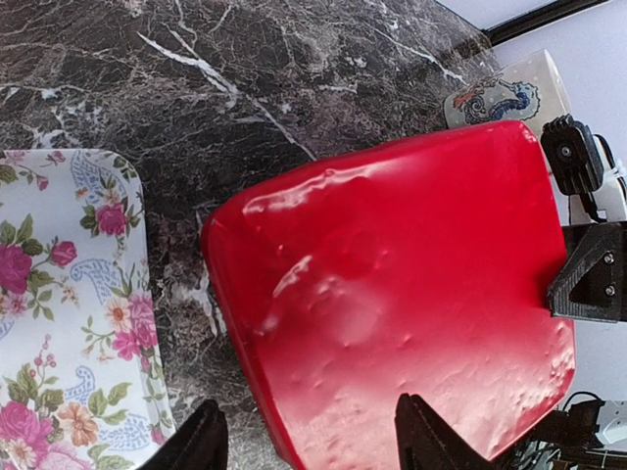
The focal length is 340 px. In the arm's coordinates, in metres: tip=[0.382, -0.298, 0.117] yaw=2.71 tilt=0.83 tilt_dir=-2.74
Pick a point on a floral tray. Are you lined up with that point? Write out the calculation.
Floral tray: pixel (83, 394)
Going straight down, the gripper lands at: (276, 396)
Gap right in the image: about -0.069 m
Gap up in the image: about -0.017 m
Image right, in the arm's axes = (cos(yaw), sin(yaw)) = (cos(2.71), sin(2.71)) = (-0.908, 0.418)
Image up, in the arm's axes = (-sin(yaw), cos(yaw)) = (-0.418, -0.908)
Move = gap right * image right + gap up * image up = -0.069 * (-0.908, 0.418) + (-0.017) * (-0.418, -0.908) = (0.070, -0.013) m
Goal = tip + move = (0.382, -0.298) + (0.070, -0.013) = (0.452, -0.311) m
Distance to move = sqrt(0.070^2 + (-0.013)^2) = 0.071 m
Lined up (within 0.02 m)? 0.071 >= 0.02, so no
